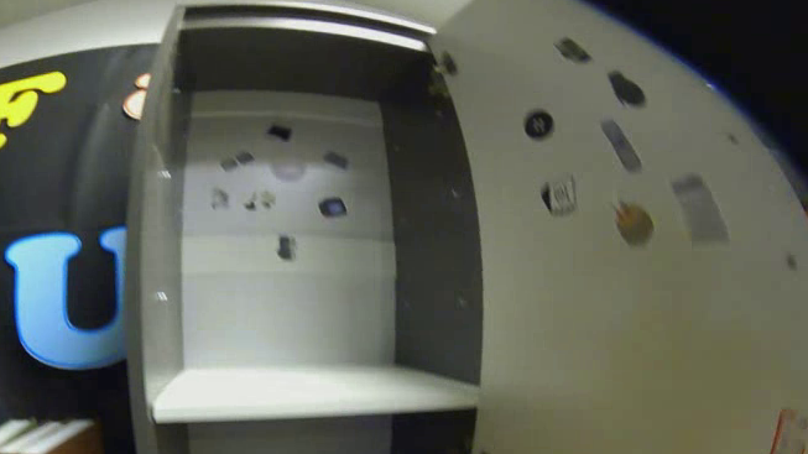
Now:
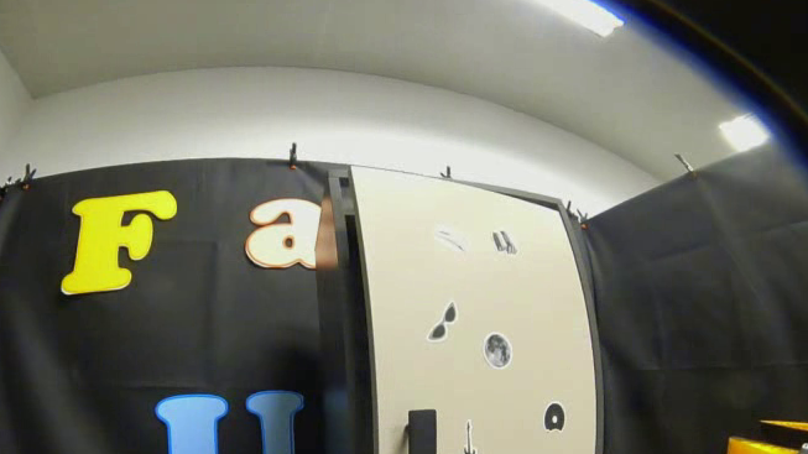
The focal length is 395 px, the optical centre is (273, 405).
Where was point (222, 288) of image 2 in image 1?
[93, 139]
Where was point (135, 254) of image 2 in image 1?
[14, 122]
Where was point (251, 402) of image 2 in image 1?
[106, 239]
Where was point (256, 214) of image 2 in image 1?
[141, 80]
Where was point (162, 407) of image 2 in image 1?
[13, 250]
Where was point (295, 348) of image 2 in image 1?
hidden
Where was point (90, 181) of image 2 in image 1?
out of view
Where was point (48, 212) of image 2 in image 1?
out of view
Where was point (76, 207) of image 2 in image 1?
out of view
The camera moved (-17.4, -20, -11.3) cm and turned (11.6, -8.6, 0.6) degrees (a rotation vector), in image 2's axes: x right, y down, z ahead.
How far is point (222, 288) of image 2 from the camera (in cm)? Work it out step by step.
Same point in image 1: (93, 139)
Lens distortion: too large to triangulate
Estimated depth: about 85.9 cm
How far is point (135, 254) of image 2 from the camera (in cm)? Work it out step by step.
Same point in image 1: (14, 122)
Lens distortion: too large to triangulate
Estimated depth: about 82.5 cm
